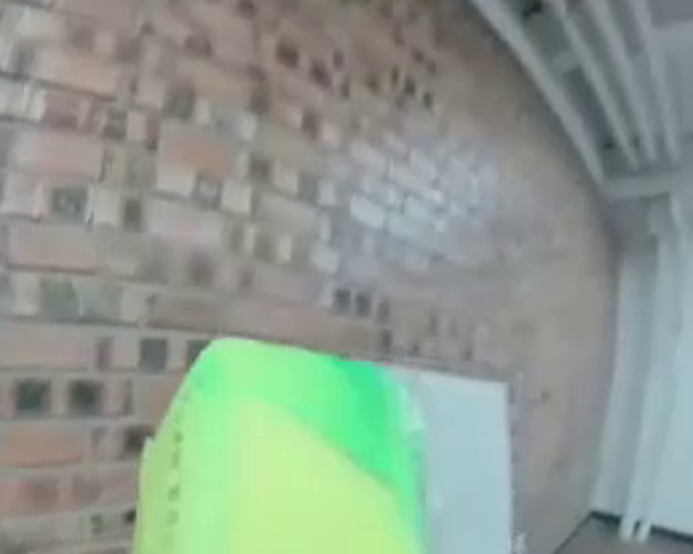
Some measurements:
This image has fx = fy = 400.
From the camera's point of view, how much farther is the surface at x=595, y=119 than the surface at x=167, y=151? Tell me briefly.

80.7 inches.

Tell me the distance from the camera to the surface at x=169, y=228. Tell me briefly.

It's about 21.7 inches away.

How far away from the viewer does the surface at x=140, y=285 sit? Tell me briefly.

Looks like 20.0 inches.

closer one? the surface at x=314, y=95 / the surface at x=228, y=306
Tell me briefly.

The surface at x=228, y=306, by the look of it.

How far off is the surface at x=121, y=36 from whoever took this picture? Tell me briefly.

The camera is 20.8 inches from the surface at x=121, y=36.

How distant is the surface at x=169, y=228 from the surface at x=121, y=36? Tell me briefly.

Just about 11.8 inches.

